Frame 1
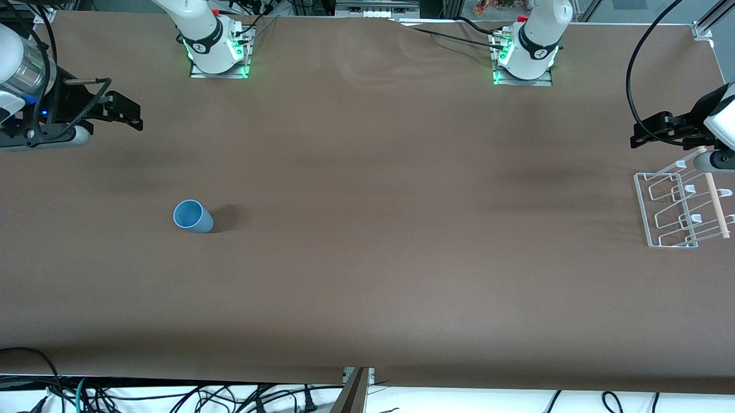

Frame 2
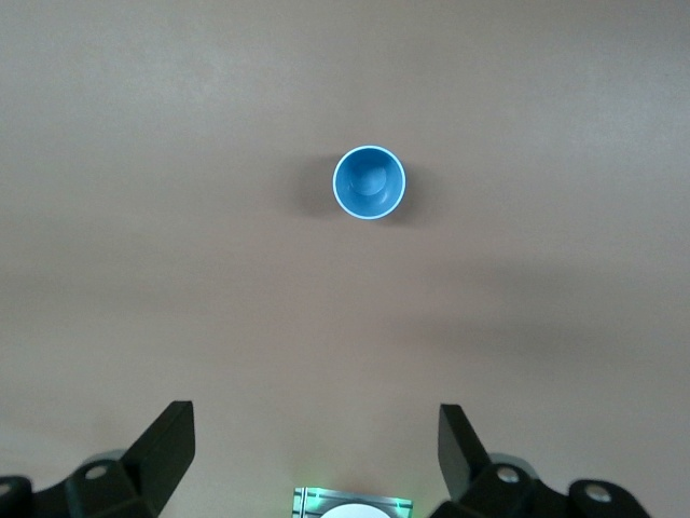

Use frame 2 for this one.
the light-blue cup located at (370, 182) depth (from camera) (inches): 22
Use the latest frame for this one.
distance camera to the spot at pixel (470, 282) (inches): 23
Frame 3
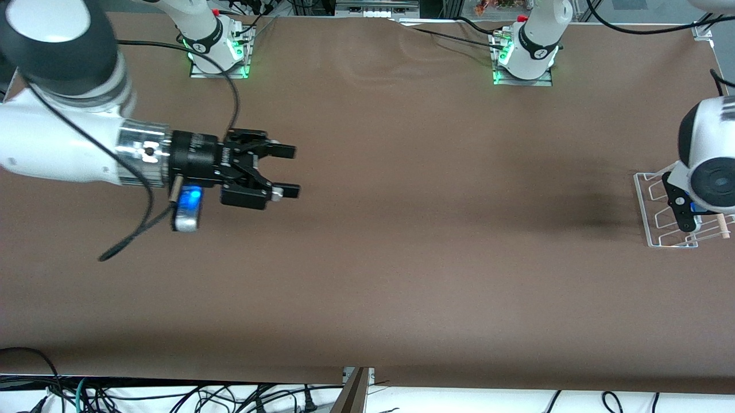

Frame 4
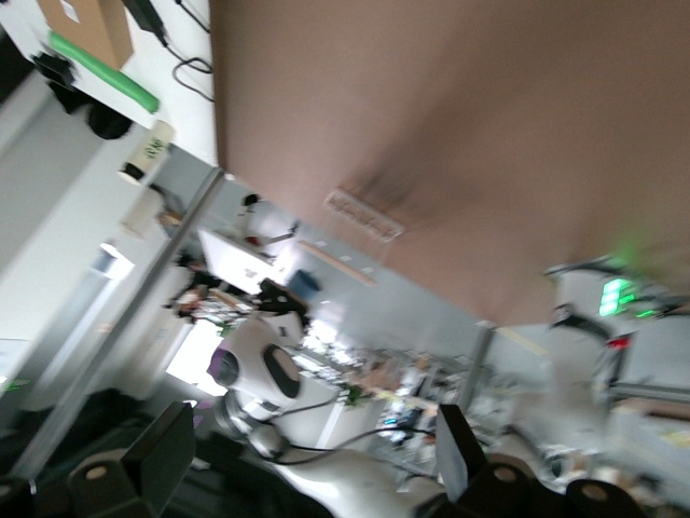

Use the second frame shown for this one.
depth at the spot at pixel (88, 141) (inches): 22
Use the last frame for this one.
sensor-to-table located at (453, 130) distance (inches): 30
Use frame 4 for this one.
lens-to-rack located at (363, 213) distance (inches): 48
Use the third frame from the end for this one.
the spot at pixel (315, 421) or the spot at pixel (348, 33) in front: spot at pixel (348, 33)
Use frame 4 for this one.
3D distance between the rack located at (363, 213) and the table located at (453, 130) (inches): 20
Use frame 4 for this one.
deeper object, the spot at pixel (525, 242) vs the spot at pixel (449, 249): spot at pixel (449, 249)
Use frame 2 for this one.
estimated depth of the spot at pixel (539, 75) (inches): 20
